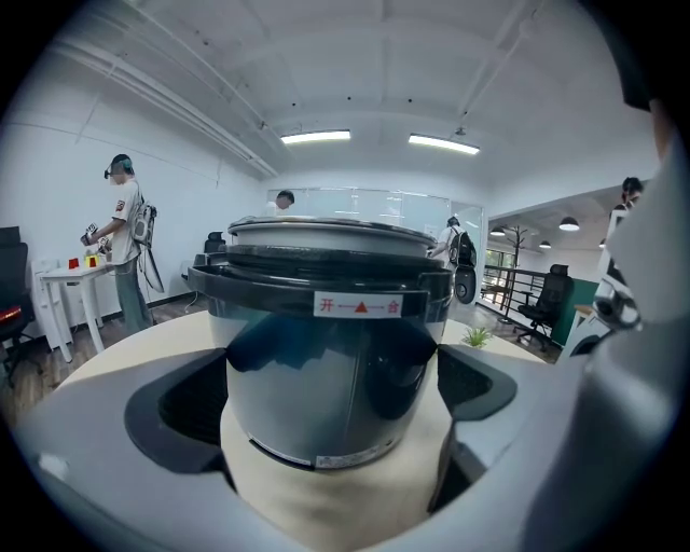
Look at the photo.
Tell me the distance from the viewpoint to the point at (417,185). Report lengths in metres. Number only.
3.32
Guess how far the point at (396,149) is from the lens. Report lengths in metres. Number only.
3.22
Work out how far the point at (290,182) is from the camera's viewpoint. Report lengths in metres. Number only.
3.70
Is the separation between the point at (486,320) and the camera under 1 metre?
no
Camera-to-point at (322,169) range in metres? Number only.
3.56
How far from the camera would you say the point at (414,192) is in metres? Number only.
3.35
